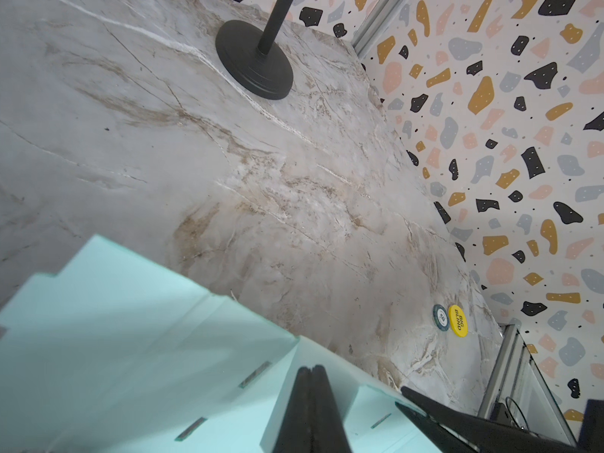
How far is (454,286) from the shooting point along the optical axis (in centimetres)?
47.2

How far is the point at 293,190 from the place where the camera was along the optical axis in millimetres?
331

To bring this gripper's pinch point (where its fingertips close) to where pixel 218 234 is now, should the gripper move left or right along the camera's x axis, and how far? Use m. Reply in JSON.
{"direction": "left", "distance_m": 0.084}

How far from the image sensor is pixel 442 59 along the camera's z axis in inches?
21.85

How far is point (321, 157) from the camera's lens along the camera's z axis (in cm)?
39.0

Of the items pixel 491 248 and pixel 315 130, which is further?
pixel 491 248

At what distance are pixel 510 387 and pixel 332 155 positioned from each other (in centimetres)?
51.4

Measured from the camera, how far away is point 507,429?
0.361 feet

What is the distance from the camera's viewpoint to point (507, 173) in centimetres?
51.8

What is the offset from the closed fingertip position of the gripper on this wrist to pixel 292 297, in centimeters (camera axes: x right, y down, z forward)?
(-1.2, 1.7, 18.1)

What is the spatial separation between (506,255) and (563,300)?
12.4cm

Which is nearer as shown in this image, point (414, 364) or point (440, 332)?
point (414, 364)

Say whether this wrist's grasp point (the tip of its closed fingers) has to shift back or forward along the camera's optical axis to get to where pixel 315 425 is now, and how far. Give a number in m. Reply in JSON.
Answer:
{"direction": "back", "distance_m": 0.027}

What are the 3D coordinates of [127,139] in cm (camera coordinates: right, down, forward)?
(-15.8, -7.3, 24.1)

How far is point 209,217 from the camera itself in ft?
0.839

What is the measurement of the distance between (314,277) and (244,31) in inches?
13.12

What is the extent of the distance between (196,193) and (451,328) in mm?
435

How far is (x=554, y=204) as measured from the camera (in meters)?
0.478

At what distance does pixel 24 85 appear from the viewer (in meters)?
0.215

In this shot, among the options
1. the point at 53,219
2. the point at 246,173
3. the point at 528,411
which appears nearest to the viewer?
the point at 53,219

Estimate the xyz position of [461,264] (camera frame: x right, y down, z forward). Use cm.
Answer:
(33.7, 7.6, 52.2)

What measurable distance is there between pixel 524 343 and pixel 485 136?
44.5 cm

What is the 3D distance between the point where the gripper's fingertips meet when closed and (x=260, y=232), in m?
0.201

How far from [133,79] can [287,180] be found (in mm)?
183

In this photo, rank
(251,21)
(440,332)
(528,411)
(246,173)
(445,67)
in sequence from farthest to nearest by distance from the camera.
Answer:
(445,67), (528,411), (251,21), (440,332), (246,173)

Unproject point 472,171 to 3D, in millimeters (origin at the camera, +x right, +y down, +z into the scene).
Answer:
(381, -114, 559)
